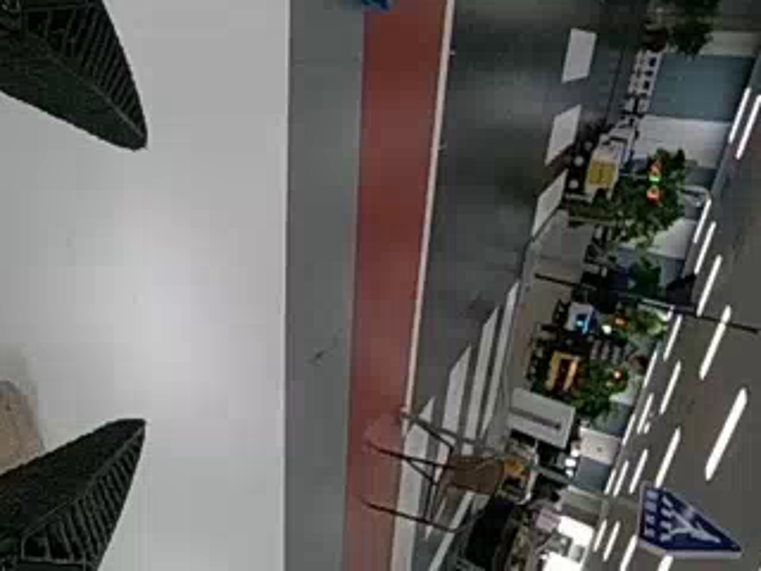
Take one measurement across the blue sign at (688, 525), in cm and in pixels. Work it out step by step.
Physical span ≈ 44.5 cm
Opposite edges: (641, 518), (725, 532)
Span in pixels = √((725 - 641)² + (532 - 518)²) = 85 px
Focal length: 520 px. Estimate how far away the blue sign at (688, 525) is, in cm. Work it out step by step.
Distance from the camera = focal length · physical span / span in pixels = 520 · 44.5 / 85 = 272.2 cm
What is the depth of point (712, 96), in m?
12.645
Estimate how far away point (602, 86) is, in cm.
933.7
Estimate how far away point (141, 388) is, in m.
0.383
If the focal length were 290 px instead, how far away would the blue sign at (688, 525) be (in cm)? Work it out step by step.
Distance from the camera = focal length · physical span / span in pixels = 290 · 44.5 / 85 = 151.8 cm
